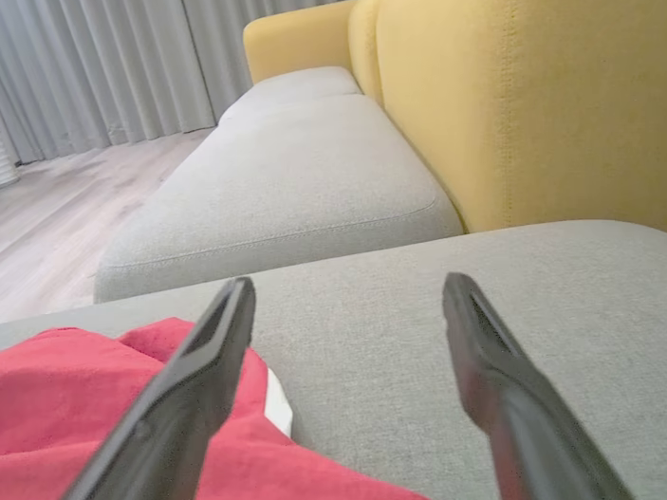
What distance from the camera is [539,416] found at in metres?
0.070

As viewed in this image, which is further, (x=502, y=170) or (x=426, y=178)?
(x=426, y=178)

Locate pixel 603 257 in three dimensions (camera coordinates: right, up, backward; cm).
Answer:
(23.7, -0.7, -40.3)

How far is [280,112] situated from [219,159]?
1.523ft

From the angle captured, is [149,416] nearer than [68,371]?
Yes

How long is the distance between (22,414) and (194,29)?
3782 millimetres

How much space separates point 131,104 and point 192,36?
0.721m

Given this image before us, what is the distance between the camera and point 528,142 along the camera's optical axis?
553 millimetres

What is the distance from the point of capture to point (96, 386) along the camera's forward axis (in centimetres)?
24.1

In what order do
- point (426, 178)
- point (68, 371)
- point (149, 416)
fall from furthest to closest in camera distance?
point (426, 178), point (68, 371), point (149, 416)

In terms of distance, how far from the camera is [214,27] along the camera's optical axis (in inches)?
137.12

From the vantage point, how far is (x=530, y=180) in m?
0.573

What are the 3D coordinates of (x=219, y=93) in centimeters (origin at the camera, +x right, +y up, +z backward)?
(-89.4, 123.0, -368.2)

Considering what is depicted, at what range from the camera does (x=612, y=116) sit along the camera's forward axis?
0.527 meters

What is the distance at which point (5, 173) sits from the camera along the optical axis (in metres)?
3.120

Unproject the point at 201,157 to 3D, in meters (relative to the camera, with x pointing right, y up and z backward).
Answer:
(-0.316, 0.223, -1.125)

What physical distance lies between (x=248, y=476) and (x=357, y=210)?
0.501m

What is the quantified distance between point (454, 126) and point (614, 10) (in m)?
0.246

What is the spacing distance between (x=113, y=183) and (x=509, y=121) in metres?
2.515

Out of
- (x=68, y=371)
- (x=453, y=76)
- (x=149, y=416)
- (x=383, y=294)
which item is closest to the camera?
(x=149, y=416)

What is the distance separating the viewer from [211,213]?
0.733 metres

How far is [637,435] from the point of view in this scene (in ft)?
0.776
